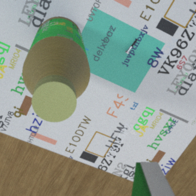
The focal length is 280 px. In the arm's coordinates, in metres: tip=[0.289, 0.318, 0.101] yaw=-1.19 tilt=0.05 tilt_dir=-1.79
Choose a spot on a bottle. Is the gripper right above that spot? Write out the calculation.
Bottle: at (56, 65)
Spot straight below the gripper: (52, 95)
Error right in the image ~ 0.002 m
Error up in the image ~ 0.011 m
Image right, in the arm's axes = (cos(yaw), sin(yaw)) = (cos(-1.19), sin(-1.19)) = (0.372, -0.928)
Image up, in the arm's axes = (-sin(yaw), cos(yaw)) = (0.928, 0.372)
Move = error right * image right + error up * image up = 0.002 * (0.372, -0.928) + 0.011 * (0.928, 0.372) = (0.011, 0.002) m
New position = tip + move = (0.289, 0.318) + (0.011, 0.002) = (0.300, 0.320) m
Distance to move = sqrt(0.011**2 + 0.002**2) = 0.011 m
Lined up (within 0.02 m)? 0.011 < 0.02, so yes
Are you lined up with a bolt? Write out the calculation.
Bolt: at (131, 47)
Spot straight below the gripper: (52, 95)
Error right in the image ~ 0.092 m
Error up in the image ~ -0.011 m (measured in the arm's xy plane; from this camera angle, the point appears above the landing spot)
Image right, in the arm's axes = (cos(yaw), sin(yaw)) = (cos(-1.19), sin(-1.19)) = (0.372, -0.928)
Image up, in the arm's axes = (-sin(yaw), cos(yaw)) = (0.928, 0.372)
Move = error right * image right + error up * image up = 0.092 * (0.372, -0.928) + (-0.011) * (0.928, 0.372) = (0.024, -0.089) m
New position = tip + move = (0.289, 0.318) + (0.024, -0.089) = (0.313, 0.229) m
Distance to move = sqrt(0.024**2 + (-0.089)**2) = 0.092 m
Lined up (within 0.02 m)? 0.092 >= 0.02, so no
